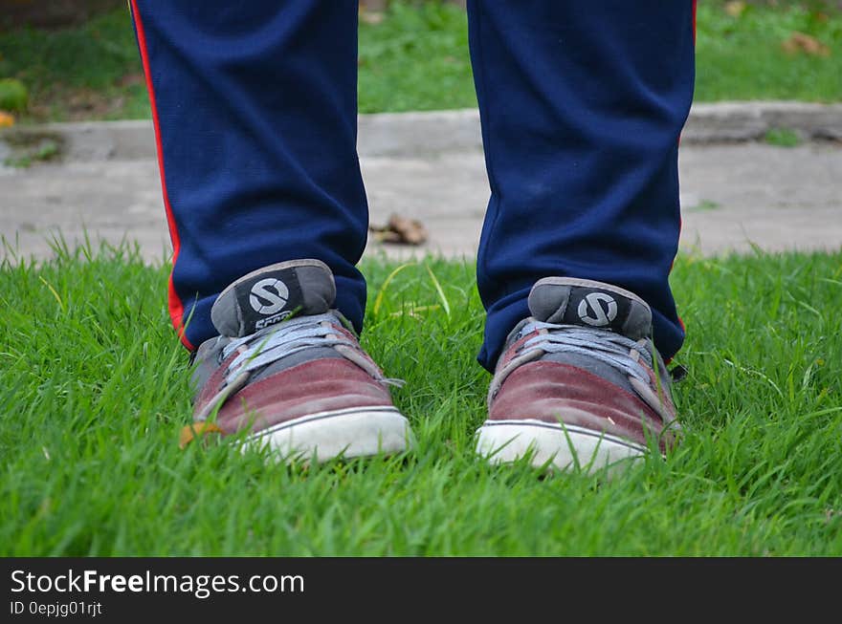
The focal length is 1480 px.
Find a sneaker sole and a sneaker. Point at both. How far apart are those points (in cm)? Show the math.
Sneaker sole: pixel (337, 435), depth ≈ 69.9 cm
Sneaker: pixel (292, 371), depth ≈ 73.8 cm
Offset in the image plane ≈ 3.8 cm
Depth offset = 73.8 − 69.9 = 3.9 cm
Total distance = √(offset in the image plane² + depth offset²) = √(3.8² + 3.9²) = 5.4 cm
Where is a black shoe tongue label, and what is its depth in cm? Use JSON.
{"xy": [268, 299], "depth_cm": 75.8}
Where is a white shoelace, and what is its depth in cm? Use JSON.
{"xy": [276, 350], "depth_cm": 74.9}
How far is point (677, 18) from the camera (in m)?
0.765
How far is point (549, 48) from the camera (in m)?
0.759
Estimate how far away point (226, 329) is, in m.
0.767
